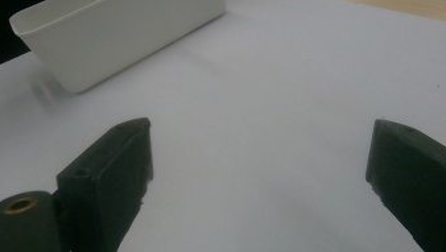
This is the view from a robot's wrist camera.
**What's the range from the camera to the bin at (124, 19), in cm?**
Approx. 35.4cm

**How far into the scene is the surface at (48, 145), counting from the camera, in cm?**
Approx. 31.8cm

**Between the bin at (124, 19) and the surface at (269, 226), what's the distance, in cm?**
Approx. 29.7cm

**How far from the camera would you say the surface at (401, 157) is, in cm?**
Approx. 7.9cm

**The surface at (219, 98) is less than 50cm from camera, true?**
Yes

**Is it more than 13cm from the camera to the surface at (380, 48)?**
Yes

